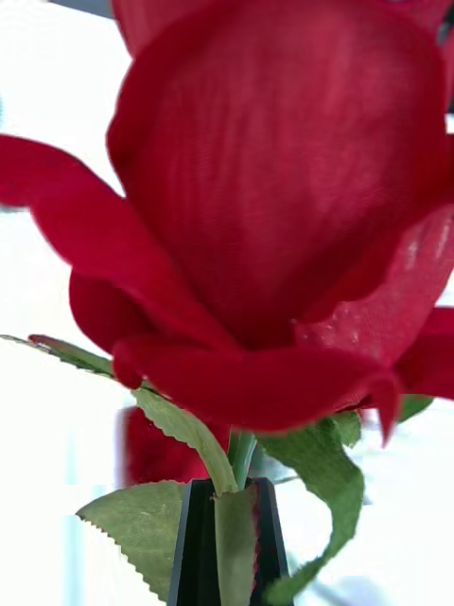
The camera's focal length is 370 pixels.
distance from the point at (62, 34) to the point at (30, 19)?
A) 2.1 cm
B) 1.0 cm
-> A
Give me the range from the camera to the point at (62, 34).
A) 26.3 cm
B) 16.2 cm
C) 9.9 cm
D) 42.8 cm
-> A
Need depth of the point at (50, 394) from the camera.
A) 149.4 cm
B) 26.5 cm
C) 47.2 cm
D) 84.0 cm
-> B
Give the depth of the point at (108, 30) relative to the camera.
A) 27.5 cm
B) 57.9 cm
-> A
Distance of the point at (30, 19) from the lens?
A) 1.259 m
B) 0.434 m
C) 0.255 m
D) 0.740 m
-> C
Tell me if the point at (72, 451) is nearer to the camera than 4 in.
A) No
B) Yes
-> A
